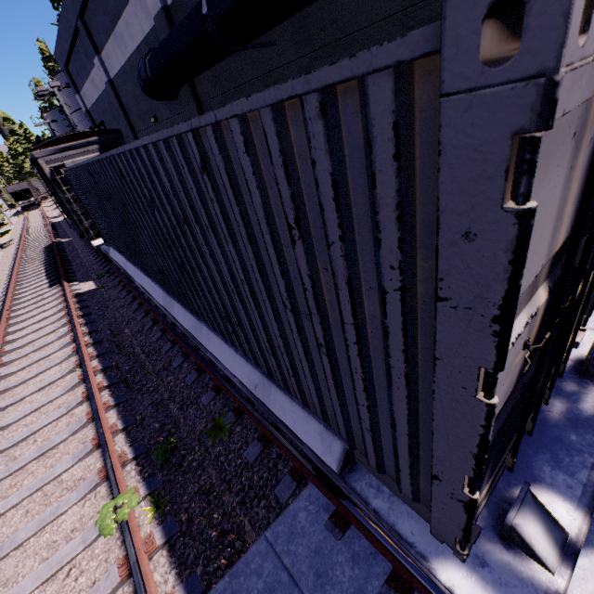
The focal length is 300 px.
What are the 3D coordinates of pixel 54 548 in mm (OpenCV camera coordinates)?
(-3211, 3334, 3930)

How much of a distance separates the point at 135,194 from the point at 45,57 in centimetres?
5022

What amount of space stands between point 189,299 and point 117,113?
19212 mm

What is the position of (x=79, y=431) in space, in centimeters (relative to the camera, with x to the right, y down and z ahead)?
(-408, 251, 557)

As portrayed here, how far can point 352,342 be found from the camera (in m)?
1.62

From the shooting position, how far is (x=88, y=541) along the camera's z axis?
12.6 ft

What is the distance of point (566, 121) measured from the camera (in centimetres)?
86

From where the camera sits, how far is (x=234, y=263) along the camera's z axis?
7.68ft

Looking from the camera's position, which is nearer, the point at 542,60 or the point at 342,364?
the point at 542,60

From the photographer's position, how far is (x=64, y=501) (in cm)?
441

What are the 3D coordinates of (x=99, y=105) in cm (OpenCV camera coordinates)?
(-1284, -1247, 1933)

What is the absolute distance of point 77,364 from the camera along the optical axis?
7.27 metres

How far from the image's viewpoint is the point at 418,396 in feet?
4.83

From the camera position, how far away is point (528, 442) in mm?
2318

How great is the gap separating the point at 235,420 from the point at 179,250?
3013mm

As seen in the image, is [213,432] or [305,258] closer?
[305,258]

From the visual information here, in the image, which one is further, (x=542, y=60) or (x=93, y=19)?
(x=93, y=19)

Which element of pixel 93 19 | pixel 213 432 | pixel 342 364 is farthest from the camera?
pixel 93 19

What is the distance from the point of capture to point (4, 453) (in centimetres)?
554

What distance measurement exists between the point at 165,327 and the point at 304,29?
7469 millimetres

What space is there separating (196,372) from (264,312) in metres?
4.30

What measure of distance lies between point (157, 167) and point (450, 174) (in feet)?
8.74

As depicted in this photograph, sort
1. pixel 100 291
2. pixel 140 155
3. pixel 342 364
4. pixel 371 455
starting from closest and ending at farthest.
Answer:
pixel 342 364 → pixel 371 455 → pixel 140 155 → pixel 100 291
